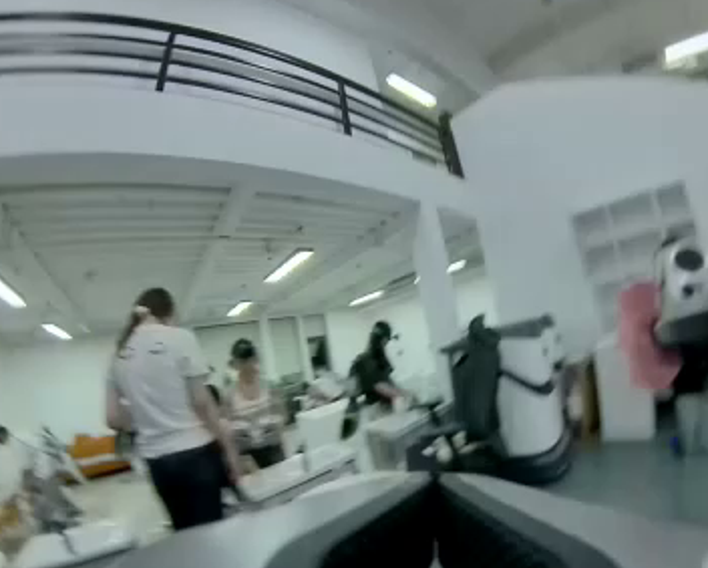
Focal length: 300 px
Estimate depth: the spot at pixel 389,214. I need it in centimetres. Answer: 387.0
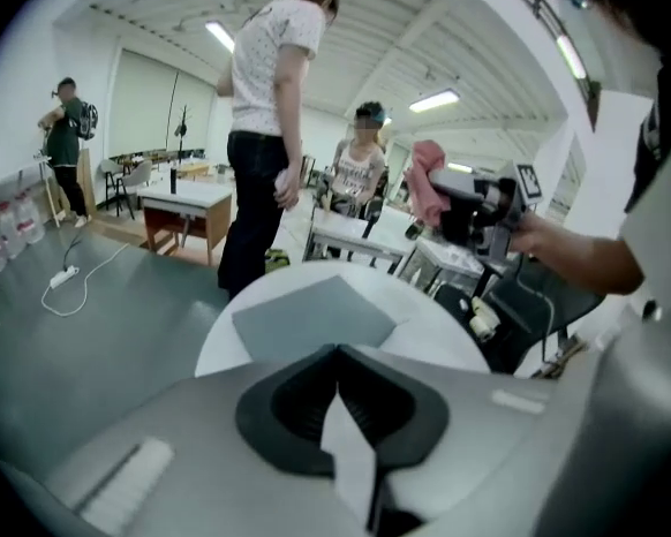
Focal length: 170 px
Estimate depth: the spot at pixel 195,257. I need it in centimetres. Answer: 125.0
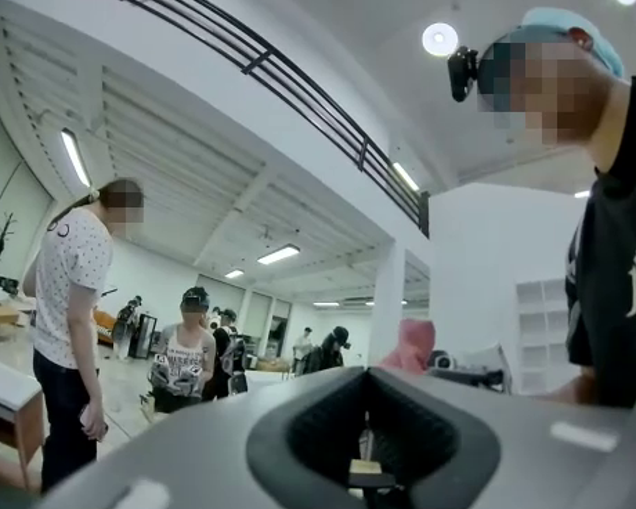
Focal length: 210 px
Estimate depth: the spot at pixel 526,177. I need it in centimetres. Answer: 333.9
